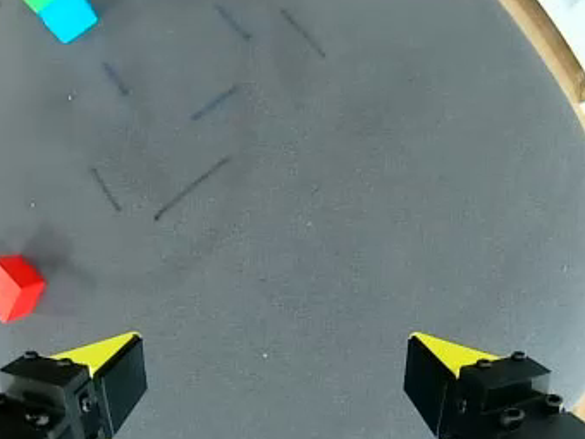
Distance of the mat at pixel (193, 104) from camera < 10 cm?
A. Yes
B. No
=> B
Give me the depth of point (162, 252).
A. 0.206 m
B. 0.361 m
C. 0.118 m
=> A
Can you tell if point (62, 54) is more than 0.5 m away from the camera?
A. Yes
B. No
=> B
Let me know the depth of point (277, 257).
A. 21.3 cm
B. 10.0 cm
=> A
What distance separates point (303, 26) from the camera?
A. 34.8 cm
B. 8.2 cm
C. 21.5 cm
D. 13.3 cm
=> C
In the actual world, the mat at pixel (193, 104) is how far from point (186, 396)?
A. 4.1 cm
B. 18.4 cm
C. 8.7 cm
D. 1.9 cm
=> B
